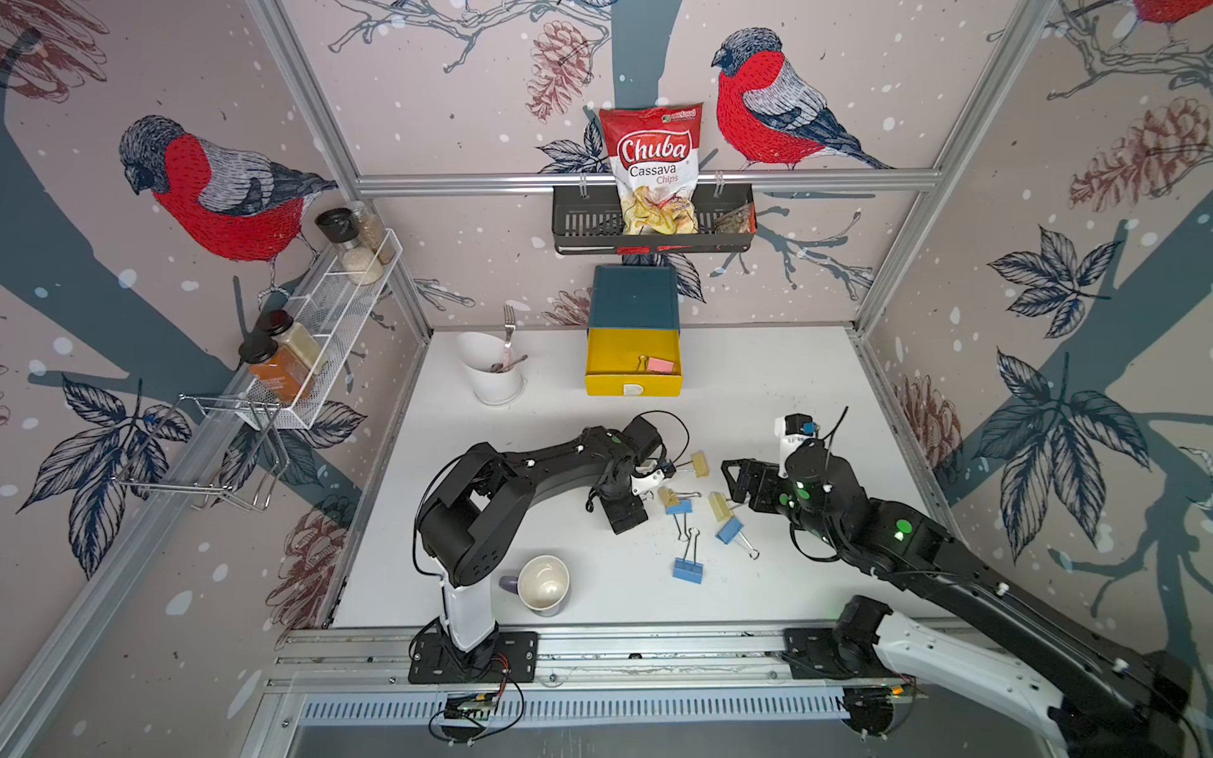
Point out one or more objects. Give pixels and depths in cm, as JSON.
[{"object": "yellow top drawer", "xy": [617, 359], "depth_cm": 94.9}, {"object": "beige spice jar black lid", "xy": [296, 336], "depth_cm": 67.7}, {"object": "white wire spice rack", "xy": [337, 305], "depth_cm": 84.2}, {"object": "red cassava chips bag", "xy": [654, 150], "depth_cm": 81.9}, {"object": "orange spice jar", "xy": [285, 374], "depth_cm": 65.3}, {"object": "white spice jar black lid", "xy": [340, 225], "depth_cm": 78.6}]
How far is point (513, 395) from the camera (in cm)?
106.9
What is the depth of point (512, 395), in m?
1.065
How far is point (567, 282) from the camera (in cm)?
118.3
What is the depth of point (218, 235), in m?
0.663
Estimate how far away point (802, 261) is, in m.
1.157
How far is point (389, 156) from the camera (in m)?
0.915
